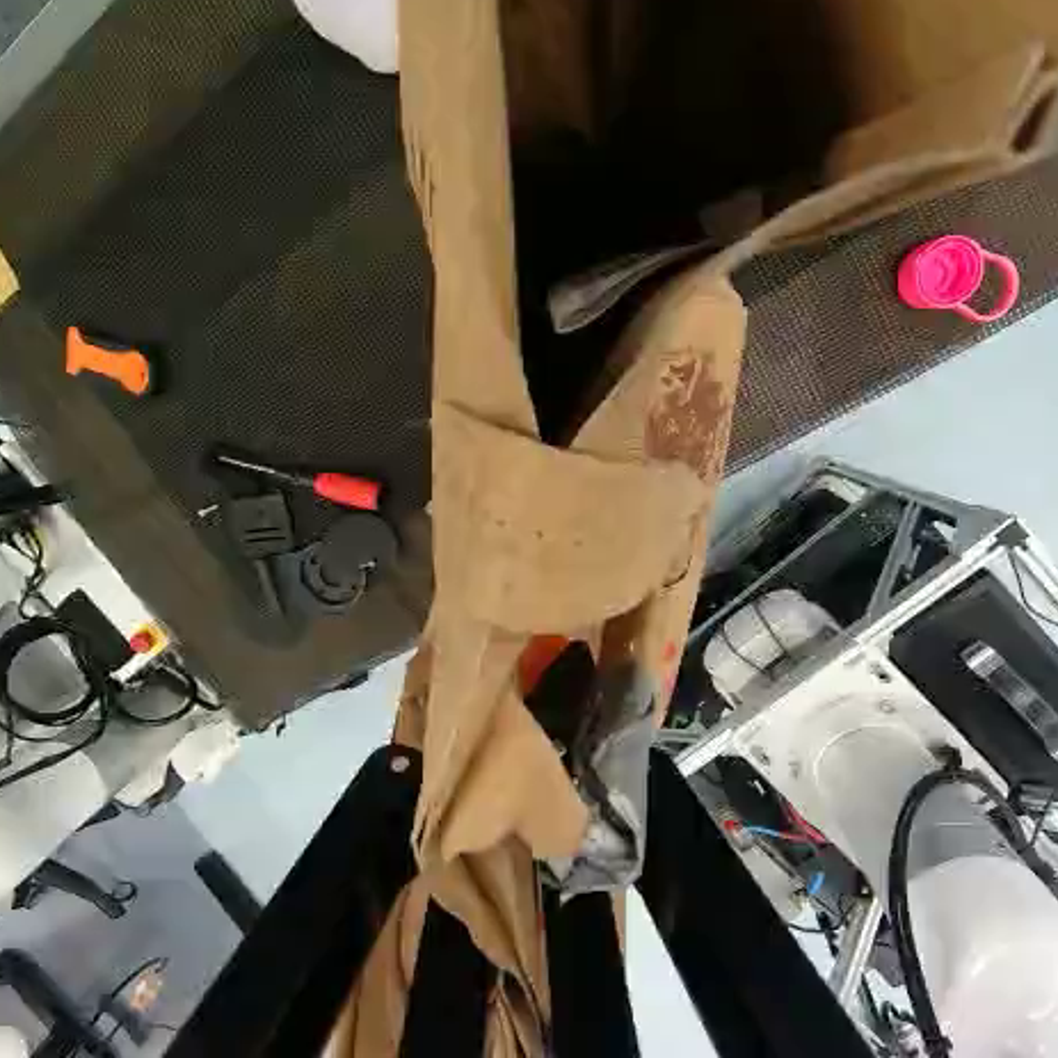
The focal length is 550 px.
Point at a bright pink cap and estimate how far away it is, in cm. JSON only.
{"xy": [947, 273], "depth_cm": 39.9}
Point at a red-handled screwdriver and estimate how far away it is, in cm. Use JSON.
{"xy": [348, 487], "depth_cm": 50.5}
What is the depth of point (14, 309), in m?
0.534
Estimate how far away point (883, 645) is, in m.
0.594
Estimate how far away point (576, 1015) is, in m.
0.079
